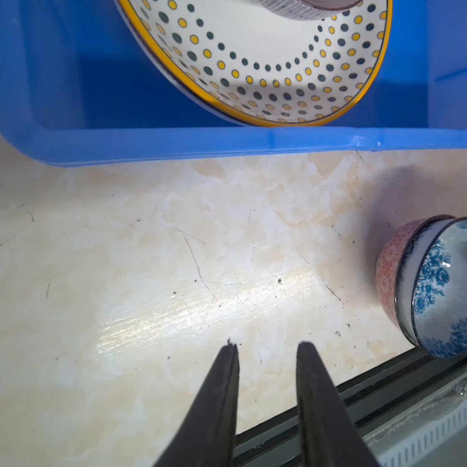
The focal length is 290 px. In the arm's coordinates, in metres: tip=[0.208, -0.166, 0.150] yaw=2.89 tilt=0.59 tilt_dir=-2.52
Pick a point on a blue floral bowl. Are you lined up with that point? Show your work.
Blue floral bowl: at (443, 313)
Going straight down, the gripper lands at: (188, 265)
Gap right in the image ≈ 0.247 m
Gap up in the image ≈ -0.060 m
Image right, in the arm's axes = (cos(yaw), sin(yaw)) = (cos(2.89), sin(2.89)) = (-0.969, 0.249)
Image up, in the arm's axes = (-sin(yaw), cos(yaw)) = (-0.249, -0.969)
Move = gap right × image right + gap up × image up = 0.247 × (-0.969, 0.249) + (-0.060) × (-0.249, -0.969) = (-0.224, 0.120) m
New position = tip + move = (0.208, -0.166) + (-0.224, 0.120) = (-0.016, -0.046) m
Distance to move = √((-0.224)² + 0.120²) = 0.254 m
Lined up (within 0.02 m)? 0.254 ≥ 0.02, so no
